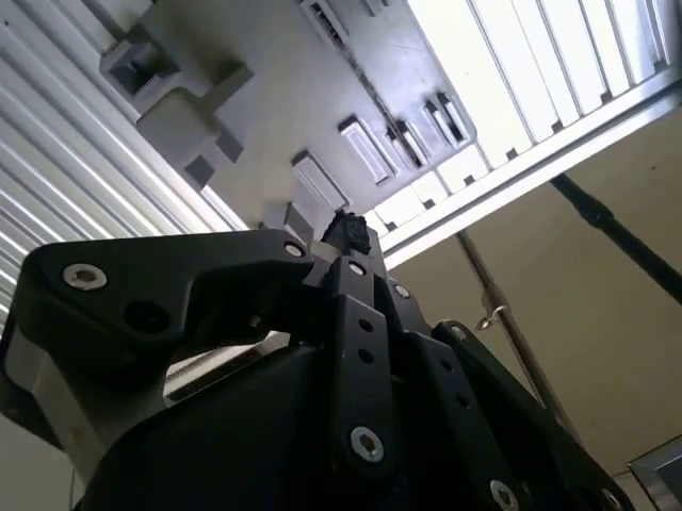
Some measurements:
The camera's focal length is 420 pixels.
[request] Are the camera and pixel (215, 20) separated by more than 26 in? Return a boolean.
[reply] False
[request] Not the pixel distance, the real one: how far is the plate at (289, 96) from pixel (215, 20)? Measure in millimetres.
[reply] 70 mm.
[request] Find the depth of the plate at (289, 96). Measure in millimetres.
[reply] 318 mm.
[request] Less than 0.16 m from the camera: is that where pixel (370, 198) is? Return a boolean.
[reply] False
